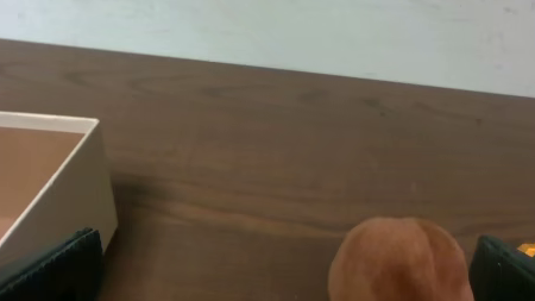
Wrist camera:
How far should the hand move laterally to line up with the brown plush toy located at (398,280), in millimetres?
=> That's 60 millimetres right.
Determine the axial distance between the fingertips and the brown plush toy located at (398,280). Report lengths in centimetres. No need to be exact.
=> It's 7 centimetres.
